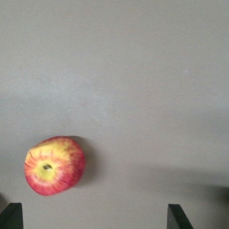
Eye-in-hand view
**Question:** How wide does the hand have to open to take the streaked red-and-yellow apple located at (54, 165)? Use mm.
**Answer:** 76 mm

